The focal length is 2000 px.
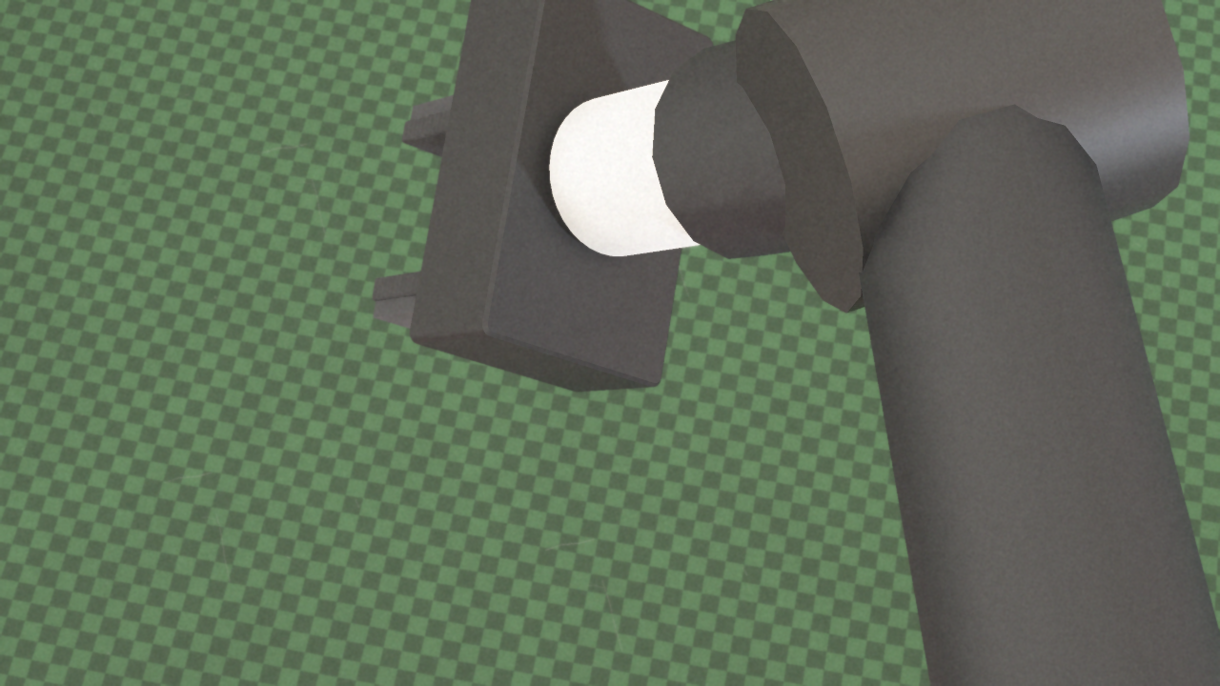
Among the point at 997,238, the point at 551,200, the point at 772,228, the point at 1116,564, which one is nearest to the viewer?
the point at 1116,564

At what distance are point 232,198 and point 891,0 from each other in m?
1.477

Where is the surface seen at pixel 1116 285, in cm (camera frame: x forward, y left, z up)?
(38.3, -9.7, 1.1)

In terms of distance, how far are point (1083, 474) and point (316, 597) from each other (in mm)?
1363

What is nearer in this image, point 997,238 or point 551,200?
point 997,238

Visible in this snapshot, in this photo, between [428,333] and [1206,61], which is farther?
[1206,61]

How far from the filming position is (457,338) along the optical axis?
508 mm

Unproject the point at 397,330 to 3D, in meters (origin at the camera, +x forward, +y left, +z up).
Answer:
(1.767, 0.188, 0.011)

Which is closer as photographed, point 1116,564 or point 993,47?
point 1116,564

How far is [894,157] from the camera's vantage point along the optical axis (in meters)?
0.393

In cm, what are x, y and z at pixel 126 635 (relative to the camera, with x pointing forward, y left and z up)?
(164.5, 39.9, -24.1)

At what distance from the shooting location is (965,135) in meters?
0.393

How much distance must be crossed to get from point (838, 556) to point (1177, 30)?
0.637m

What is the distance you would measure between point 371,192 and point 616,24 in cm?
131.9

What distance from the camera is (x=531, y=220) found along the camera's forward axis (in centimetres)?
50.7

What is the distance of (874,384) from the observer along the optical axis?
1745 mm

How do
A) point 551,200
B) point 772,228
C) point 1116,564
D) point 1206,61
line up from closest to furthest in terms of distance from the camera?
point 1116,564
point 772,228
point 551,200
point 1206,61

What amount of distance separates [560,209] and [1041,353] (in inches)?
6.83

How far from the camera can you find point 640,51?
0.533 m

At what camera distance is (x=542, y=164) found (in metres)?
0.510

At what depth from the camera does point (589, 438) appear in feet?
5.651

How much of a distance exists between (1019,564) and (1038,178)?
8.3 cm

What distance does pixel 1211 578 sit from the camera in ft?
5.476
